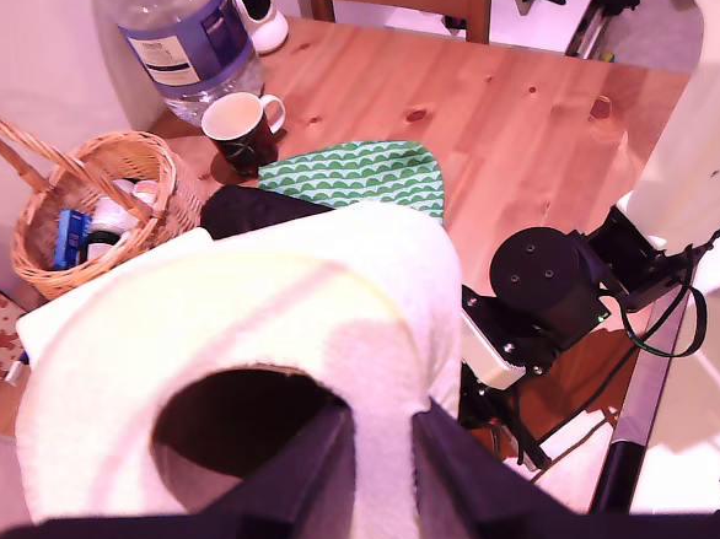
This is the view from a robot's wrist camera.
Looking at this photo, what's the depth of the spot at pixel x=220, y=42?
About 736 mm.
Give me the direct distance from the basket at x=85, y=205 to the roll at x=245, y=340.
About 695 mm.
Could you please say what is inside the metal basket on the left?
The basket is wicker, not metal; it holds small bottles and a blue box.
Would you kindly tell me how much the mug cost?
The photo can't show its price.
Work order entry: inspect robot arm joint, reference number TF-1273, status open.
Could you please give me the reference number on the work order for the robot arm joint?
TF-1273
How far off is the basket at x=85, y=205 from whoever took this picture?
About 715 mm.
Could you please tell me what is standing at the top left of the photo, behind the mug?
It is a large clear plastic bottle with a blue and white label.
